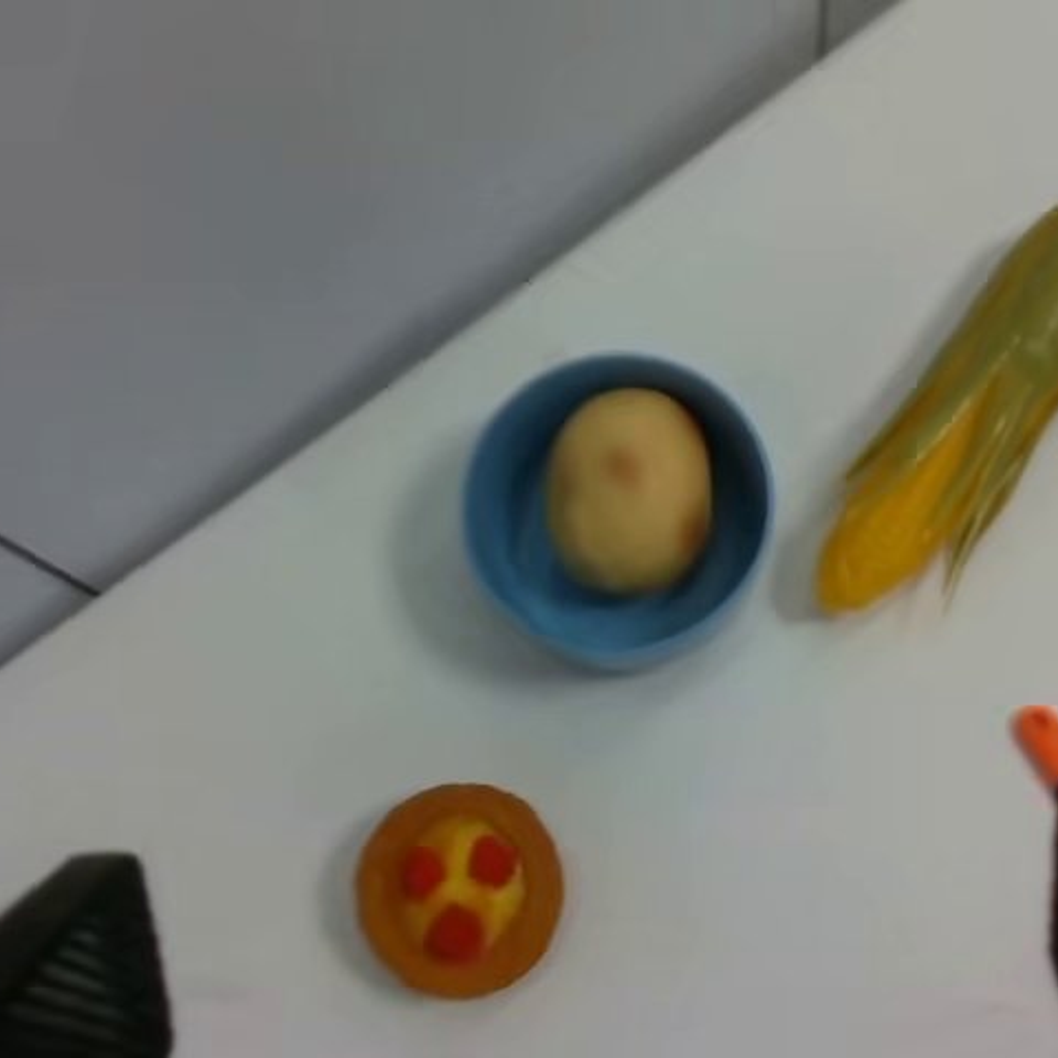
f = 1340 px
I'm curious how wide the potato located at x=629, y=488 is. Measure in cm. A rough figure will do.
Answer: about 6 centimeters
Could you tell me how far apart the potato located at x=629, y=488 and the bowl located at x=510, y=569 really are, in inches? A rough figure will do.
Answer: about 3 inches
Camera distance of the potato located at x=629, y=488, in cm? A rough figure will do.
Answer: about 45 centimeters
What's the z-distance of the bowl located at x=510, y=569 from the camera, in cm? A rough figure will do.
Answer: about 50 centimeters
